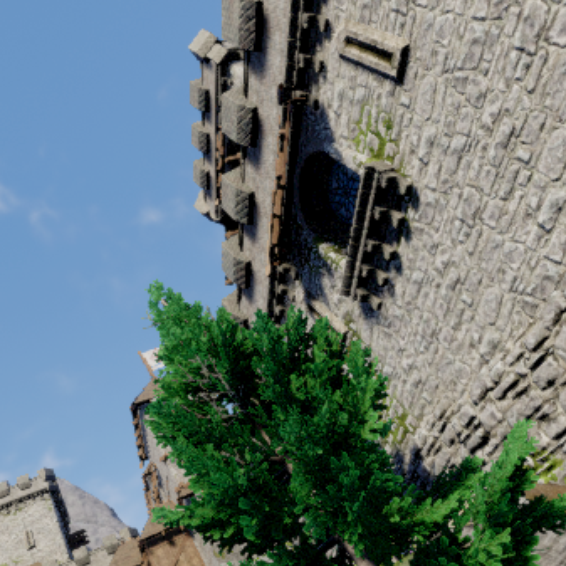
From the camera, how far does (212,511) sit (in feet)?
17.0

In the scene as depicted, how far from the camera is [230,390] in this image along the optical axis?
5747 millimetres

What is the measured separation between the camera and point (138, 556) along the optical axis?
35036 millimetres

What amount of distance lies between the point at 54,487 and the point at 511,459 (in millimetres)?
67352

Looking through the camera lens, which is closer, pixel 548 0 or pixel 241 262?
pixel 548 0

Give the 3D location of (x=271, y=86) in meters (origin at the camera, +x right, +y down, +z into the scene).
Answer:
(-0.46, -6.04, 18.16)

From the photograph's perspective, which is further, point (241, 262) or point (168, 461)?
point (168, 461)

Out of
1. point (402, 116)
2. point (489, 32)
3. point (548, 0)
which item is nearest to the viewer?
point (548, 0)

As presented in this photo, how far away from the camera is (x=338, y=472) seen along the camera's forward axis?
4.06m

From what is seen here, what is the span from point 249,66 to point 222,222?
19685 mm

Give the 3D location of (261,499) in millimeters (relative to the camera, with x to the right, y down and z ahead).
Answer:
(-197, 1942, 4557)

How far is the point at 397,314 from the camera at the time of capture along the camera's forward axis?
15.8 m

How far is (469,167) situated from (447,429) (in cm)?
664

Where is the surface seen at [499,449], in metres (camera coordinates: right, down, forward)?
(5.03, 3.95, 12.54)

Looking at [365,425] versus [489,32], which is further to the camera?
[489,32]

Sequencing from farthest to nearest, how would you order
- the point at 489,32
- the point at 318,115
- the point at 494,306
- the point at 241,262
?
the point at 241,262 > the point at 318,115 > the point at 494,306 > the point at 489,32

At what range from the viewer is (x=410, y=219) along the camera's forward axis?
1458 centimetres

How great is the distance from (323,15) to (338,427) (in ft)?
47.0

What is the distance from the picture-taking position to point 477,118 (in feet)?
40.2

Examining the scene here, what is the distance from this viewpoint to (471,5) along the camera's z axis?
469 inches

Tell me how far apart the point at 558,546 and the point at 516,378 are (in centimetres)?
485

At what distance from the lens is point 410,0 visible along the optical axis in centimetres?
1320

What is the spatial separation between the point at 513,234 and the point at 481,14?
4309 millimetres
